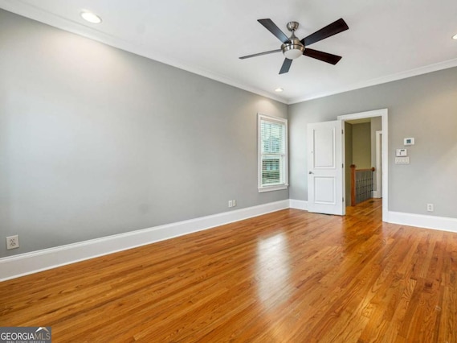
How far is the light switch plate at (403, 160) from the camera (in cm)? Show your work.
Edge pixels: (394, 160), (409, 160)
Real size ≈ 28.1 cm
Size in pixels = 409 - 394 = 15 px
Focal length ≈ 220 px
Distance from the camera = focal length * real size / size in pixels = 220 * 28.1 / 15 = 412.1 cm
